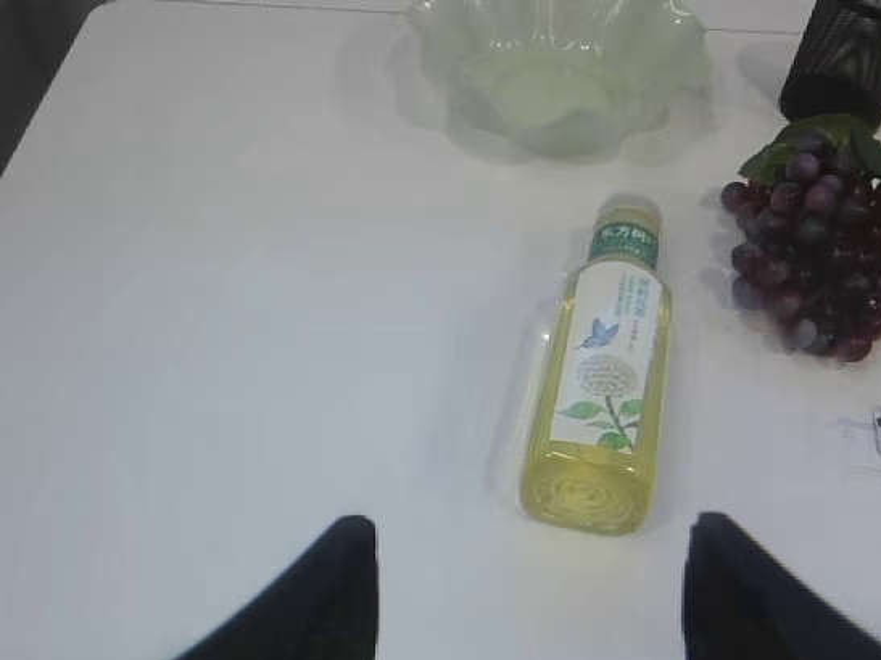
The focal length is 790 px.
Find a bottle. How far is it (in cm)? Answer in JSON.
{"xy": [591, 454], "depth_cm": 34.0}
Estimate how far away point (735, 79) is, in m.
0.641
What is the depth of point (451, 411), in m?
0.420
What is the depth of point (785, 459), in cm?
42.0
